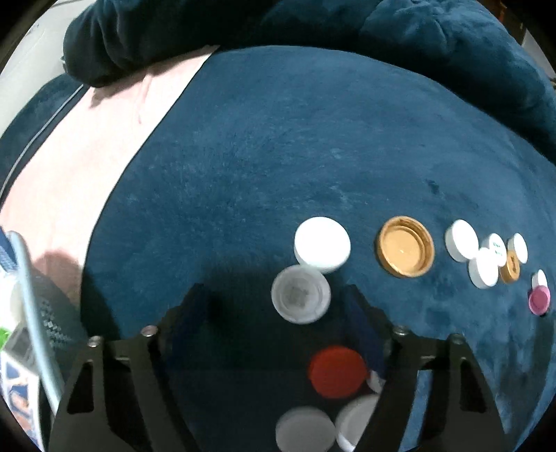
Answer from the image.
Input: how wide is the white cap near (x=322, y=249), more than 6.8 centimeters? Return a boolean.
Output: False
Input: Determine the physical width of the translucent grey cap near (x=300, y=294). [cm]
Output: Approx. 2.9 centimeters
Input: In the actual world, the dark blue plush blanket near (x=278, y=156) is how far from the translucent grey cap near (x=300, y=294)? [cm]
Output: Approx. 10.8 centimeters
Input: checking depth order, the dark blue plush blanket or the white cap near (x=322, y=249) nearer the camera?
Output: The white cap
